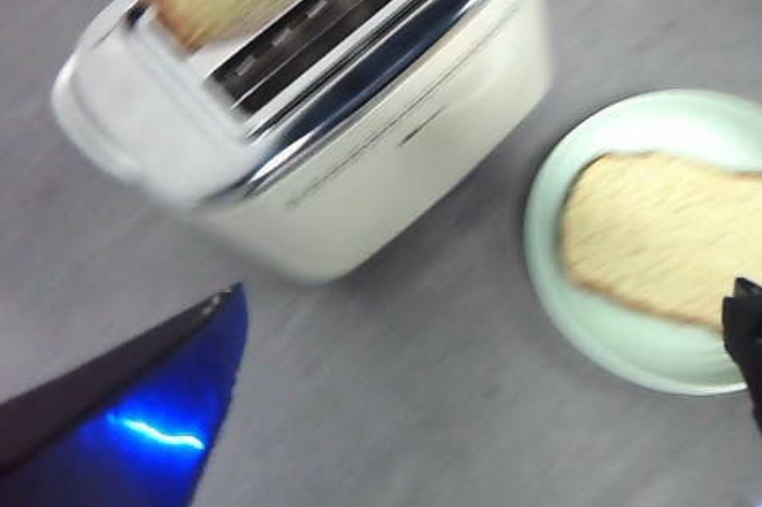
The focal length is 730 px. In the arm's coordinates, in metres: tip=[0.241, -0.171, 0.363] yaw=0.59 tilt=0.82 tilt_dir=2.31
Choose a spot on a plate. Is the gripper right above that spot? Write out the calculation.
Plate: pixel (725, 131)
Going straight down, the gripper lands at: (584, 452)
Gap right in the picture ≈ 0.109 m
Gap up in the picture ≈ 0.199 m
Picture right, in the arm's axes = (cos(yaw), sin(yaw)) = (cos(0.59), sin(0.59)) = (0.831, 0.556)
Picture up, in the arm's axes = (-sin(yaw), cos(yaw)) = (-0.556, 0.831)
Move = gap right × picture right + gap up × picture up = 0.109 × (0.831, 0.556) + 0.199 × (-0.556, 0.831) = (-0.020, 0.226) m
Goal = tip + move = (0.241, -0.171) + (-0.020, 0.226) = (0.221, 0.055) m
Length of the move = √((-0.020)² + 0.226²) = 0.227 m
Lined up (within 0.02 m)? 0.227 ≥ 0.02, so no
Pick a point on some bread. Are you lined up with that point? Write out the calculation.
Bread: pixel (661, 230)
Going straight down, the gripper lands at: (584, 452)
Gap right in the picture ≈ 0.059 m
Gap up in the picture ≈ 0.131 m
Picture right, in the arm's axes = (cos(yaw), sin(yaw)) = (cos(0.59), sin(0.59)) = (0.831, 0.556)
Picture up, in the arm's axes = (-sin(yaw), cos(yaw)) = (-0.556, 0.831)
Move = gap right × picture right + gap up × picture up = 0.059 × (0.831, 0.556) + 0.131 × (-0.556, 0.831) = (-0.024, 0.142) m
Goal = tip + move = (0.241, -0.171) + (-0.024, 0.142) = (0.217, -0.029) m
Length of the move = √((-0.024)² + 0.142²) = 0.144 m
Lined up (within 0.02 m)? 0.144 ≥ 0.02, so no
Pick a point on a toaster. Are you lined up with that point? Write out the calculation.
Toaster: pixel (302, 136)
Going straight down, the gripper lands at: (584, 452)
Gap right in the picture ≈ -0.116 m
Gap up in the picture ≈ 0.128 m
Picture right, in the arm's axes = (cos(yaw), sin(yaw)) = (cos(0.59), sin(0.59)) = (0.831, 0.556)
Picture up, in the arm's axes = (-sin(yaw), cos(yaw)) = (-0.556, 0.831)
Move = gap right × picture right + gap up × picture up = -0.116 × (0.831, 0.556) + 0.128 × (-0.556, 0.831) = (-0.168, 0.042) m
Goal = tip + move = (0.241, -0.171) + (-0.168, 0.042) = (0.073, -0.129) m
Length of the move = √((-0.168)² + 0.042²) = 0.173 m
Lined up (within 0.02 m)? 0.173 ≥ 0.02, so no
